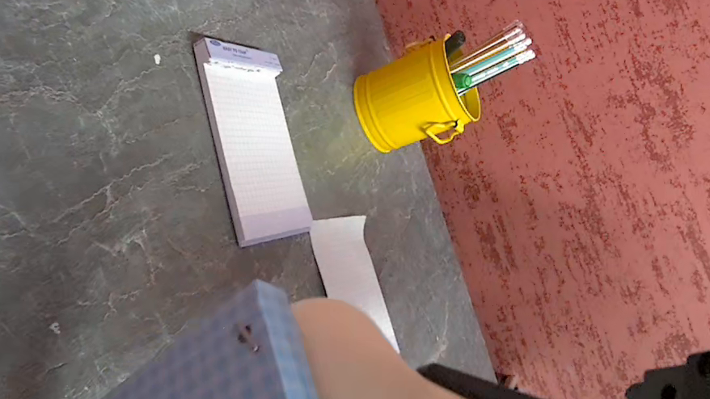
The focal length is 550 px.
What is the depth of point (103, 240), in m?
0.303
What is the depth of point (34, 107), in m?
0.293
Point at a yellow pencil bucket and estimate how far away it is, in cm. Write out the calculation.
Pixel: (413, 107)
Endpoints: (364, 131), (453, 82)
Apparent size = √((453 − 364)² + (131 − 82)²) = 102 px
Real size ≈ 11.2 cm
Depth = focal length × real size ÷ apparent size = 550 × 11.2 ÷ 102 = 60.4 cm
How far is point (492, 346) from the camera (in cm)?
79.5
